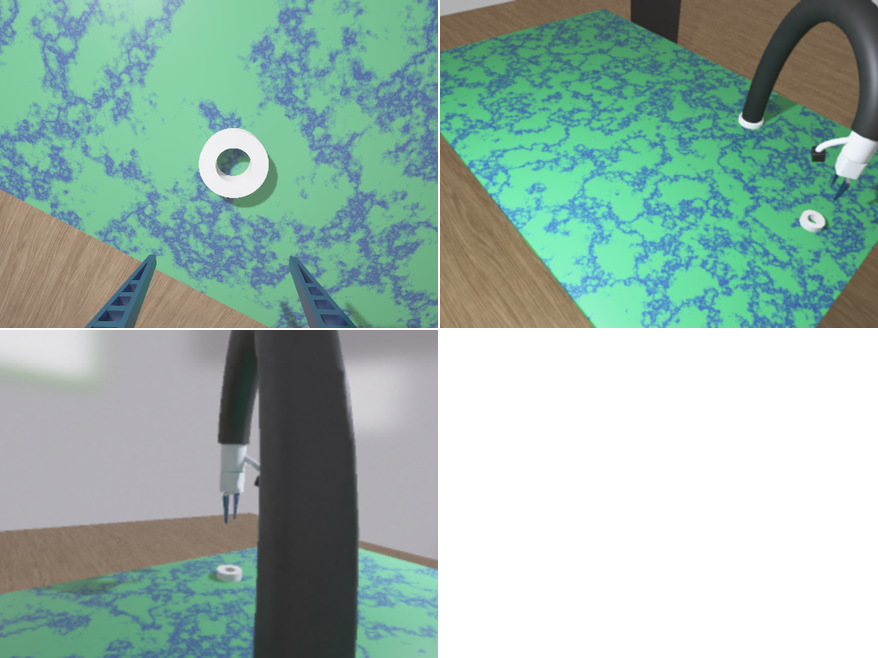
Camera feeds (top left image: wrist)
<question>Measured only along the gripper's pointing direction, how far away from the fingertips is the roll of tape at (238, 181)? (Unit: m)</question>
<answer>Roughly 0.119 metres.</answer>
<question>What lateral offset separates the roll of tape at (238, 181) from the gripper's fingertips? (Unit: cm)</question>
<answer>1.4 centimetres to the right to line up with the roll of tape at (238, 181).</answer>
